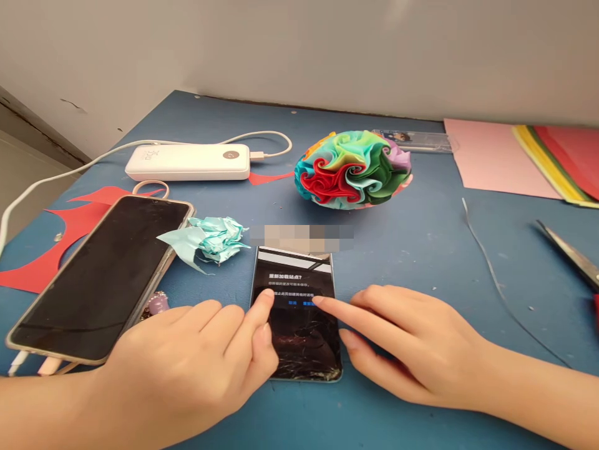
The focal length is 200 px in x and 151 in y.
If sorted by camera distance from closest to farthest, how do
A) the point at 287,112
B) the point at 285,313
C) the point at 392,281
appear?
the point at 285,313, the point at 392,281, the point at 287,112

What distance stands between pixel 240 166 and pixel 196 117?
8.03 inches

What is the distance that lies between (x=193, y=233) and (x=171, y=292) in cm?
8.1

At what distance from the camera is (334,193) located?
0.18 metres

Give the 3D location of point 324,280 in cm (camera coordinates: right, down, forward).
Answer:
(2.3, 6.9, 19.1)

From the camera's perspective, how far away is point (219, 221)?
0.584 ft

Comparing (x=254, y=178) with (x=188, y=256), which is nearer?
(x=188, y=256)

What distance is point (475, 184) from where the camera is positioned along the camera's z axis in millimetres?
309

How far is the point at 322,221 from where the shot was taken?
0.24 m

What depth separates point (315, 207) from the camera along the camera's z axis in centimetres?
24.7

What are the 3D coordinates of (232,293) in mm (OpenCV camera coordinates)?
(-64, 86, 178)

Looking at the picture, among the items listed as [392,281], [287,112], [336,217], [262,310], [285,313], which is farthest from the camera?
[287,112]

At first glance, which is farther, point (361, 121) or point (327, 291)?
point (361, 121)

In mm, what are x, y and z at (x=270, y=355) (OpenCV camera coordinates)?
(-17, 103, 117)

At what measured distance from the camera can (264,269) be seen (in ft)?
0.61

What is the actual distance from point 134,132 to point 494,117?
1.999 feet

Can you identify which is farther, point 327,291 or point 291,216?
point 291,216

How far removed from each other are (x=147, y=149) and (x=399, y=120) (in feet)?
1.39

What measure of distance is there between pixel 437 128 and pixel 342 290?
409 millimetres

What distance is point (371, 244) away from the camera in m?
0.23

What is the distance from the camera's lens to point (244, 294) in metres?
0.18

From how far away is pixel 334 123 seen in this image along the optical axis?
366mm

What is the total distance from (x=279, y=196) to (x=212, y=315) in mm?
183
